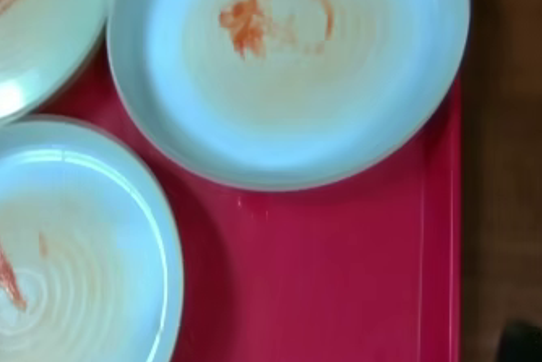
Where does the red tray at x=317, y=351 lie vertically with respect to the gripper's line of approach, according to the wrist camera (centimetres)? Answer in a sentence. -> To line the gripper up with the red tray at x=317, y=351 in its own frame, it must move 11.4 centimetres down.
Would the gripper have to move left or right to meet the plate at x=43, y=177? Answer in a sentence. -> Compared with the jaws, the plate at x=43, y=177 is off to the left.
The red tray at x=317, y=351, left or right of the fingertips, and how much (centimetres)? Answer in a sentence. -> The arm's lateral step to align the jaws with the red tray at x=317, y=351 is 3.4 centimetres right.
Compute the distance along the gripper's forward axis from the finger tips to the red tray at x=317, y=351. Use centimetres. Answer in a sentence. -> For the fingertips to be even with the red tray at x=317, y=351, the arm must advance 11.0 centimetres.
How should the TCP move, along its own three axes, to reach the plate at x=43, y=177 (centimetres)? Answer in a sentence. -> In the gripper's frame, the offset from the fingertips to the plate at x=43, y=177 is 10.8 centimetres left, 6.0 centimetres down and 17.7 centimetres forward.
